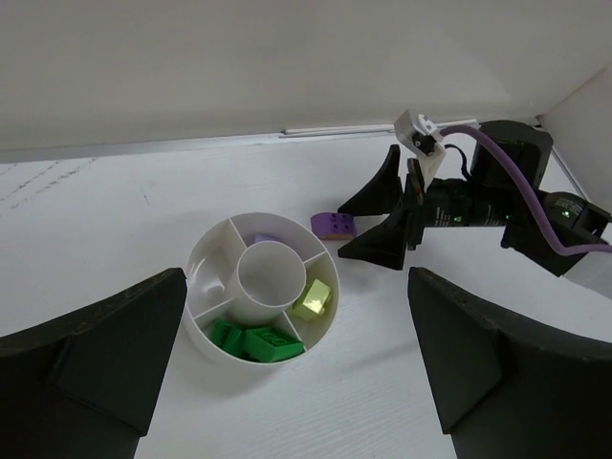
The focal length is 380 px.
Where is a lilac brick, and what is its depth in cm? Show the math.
Location: (328, 225)
Edges: (311, 226), (354, 226)
Apparent size = 354 - 311 = 43 px
Physical size ≈ 5.9 cm
Distance from the camera = focal length · physical size / apparent size = 380 · 5.9 / 43 = 52.1 cm
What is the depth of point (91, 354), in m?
0.09
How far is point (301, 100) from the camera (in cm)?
54.6
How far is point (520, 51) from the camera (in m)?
0.61
